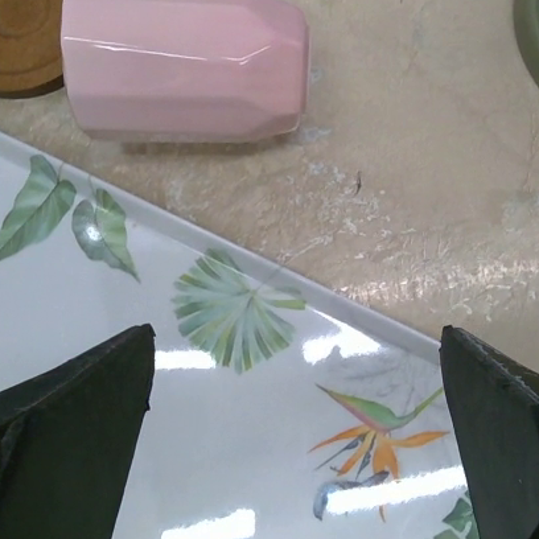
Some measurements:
If this image were spun half a turn, would the gripper appear left of the pink faceted cup?

yes

To set a sponge in the same half of the image as the pink faceted cup, should the robot put it in the left or right half?

left

